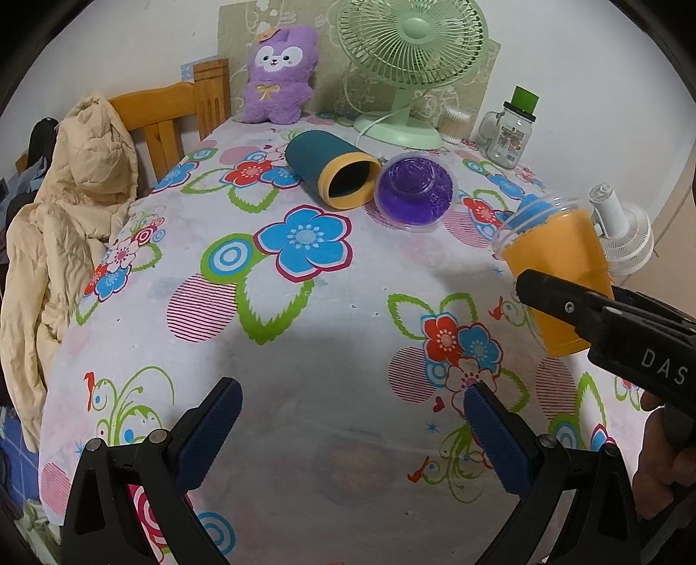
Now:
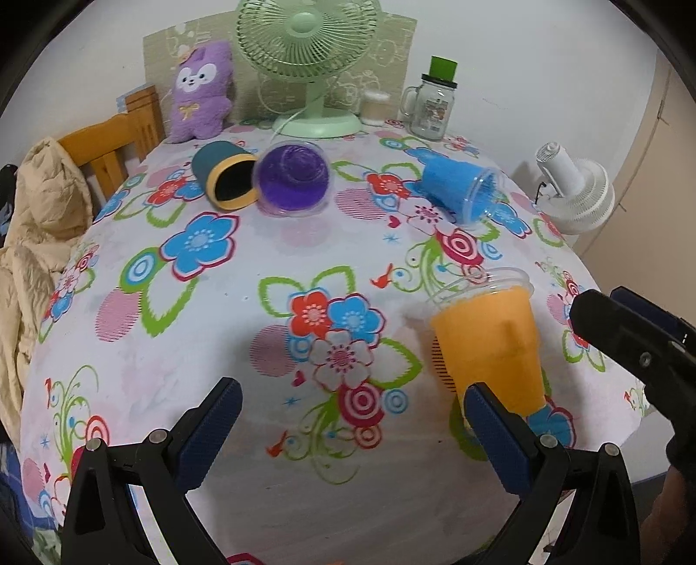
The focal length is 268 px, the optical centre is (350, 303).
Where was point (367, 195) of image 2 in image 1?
[469, 220]
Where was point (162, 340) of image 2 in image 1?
[273, 351]
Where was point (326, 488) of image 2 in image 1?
[458, 507]
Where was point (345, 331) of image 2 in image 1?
[473, 360]
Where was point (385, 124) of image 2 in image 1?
[461, 143]
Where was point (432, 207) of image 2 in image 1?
hidden
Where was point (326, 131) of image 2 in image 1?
[410, 141]
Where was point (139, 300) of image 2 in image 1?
[233, 295]
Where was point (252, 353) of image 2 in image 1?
[392, 376]
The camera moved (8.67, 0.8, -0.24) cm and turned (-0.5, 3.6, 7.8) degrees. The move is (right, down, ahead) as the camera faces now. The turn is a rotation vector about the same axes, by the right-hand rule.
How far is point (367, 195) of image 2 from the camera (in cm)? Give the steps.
Same point in image 1: (469, 220)
Lens distortion: too large to triangulate
Estimated depth: about 28.9 cm
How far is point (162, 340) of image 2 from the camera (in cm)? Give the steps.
Same point in image 1: (273, 351)
Lens distortion: too large to triangulate
Estimated depth: about 16.3 cm
